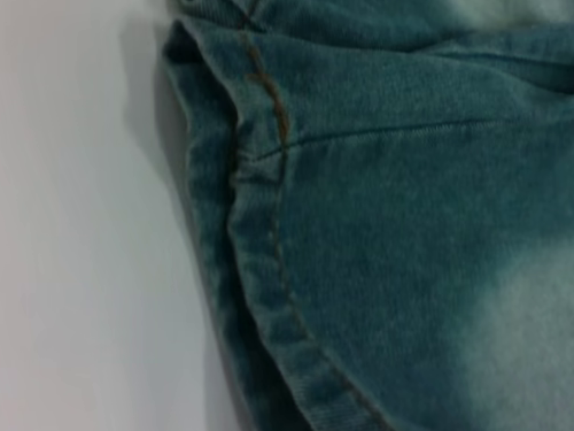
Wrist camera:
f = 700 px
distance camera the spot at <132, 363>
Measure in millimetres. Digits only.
166
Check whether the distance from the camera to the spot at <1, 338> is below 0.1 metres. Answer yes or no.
no
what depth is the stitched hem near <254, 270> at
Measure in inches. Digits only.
7.6
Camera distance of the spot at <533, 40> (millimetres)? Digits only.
282
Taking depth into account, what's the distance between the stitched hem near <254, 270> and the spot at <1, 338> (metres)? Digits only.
0.067
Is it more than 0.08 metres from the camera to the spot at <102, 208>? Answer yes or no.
yes
